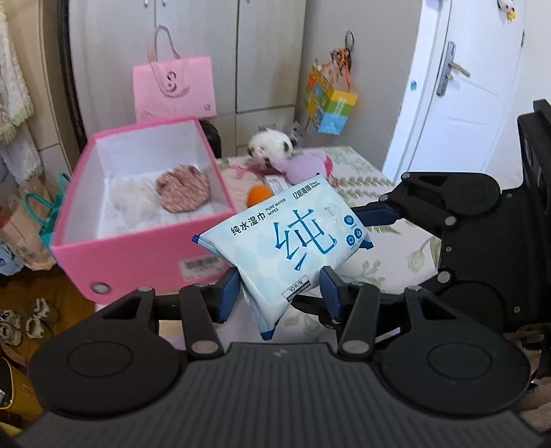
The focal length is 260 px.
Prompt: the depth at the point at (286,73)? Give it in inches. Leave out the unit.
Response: 44.9

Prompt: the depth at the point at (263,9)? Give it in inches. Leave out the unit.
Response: 34.0

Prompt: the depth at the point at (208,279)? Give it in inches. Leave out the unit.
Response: 11.6

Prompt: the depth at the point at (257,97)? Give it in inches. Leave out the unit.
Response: 45.4

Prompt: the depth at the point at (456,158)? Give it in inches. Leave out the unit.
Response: 40.2

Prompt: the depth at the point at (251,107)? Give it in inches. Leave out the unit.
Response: 46.1

